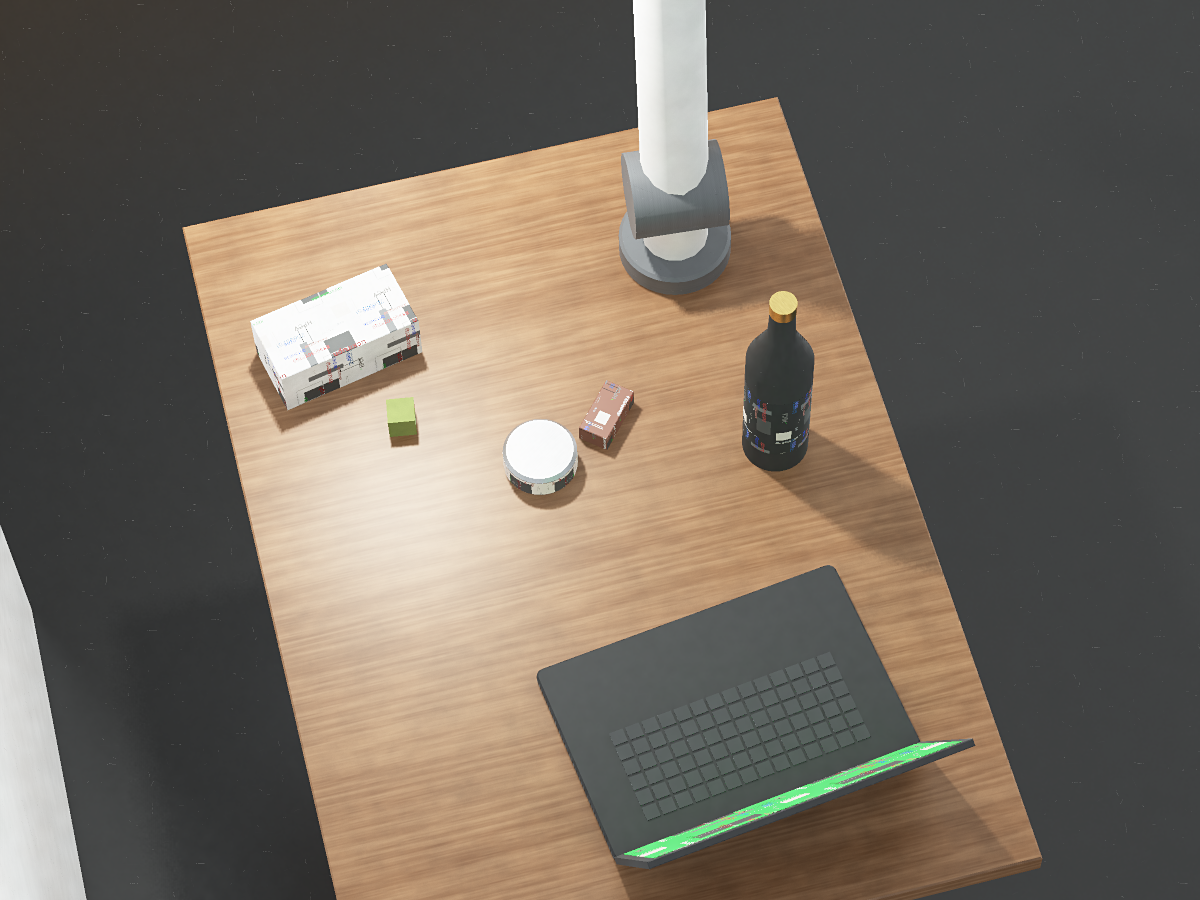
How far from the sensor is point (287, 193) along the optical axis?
16.338 ft

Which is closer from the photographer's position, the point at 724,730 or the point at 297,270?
the point at 724,730

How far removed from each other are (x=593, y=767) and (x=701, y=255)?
2.162ft

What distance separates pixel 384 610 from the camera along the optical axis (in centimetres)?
365.0

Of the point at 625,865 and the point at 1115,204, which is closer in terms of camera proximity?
the point at 625,865

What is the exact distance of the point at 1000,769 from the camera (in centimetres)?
354.1

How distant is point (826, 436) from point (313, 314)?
60.8 centimetres

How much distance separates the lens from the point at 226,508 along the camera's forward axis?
4.709m

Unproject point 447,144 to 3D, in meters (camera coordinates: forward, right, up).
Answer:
(5.020, -0.235, 0.471)

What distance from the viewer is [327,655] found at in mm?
3623

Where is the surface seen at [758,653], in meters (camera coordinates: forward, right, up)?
(3.602, 0.175, -0.225)

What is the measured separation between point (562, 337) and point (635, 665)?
0.442 m

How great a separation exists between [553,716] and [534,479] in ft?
0.939

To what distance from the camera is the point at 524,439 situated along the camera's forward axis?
12.191 ft

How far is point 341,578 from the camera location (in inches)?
144.51

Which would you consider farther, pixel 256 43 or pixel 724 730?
pixel 256 43

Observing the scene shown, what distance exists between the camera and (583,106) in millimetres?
5051

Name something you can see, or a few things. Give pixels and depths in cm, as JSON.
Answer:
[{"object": "laptop", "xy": [732, 719], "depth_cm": 356.3}, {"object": "can", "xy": [540, 456], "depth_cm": 370.4}]
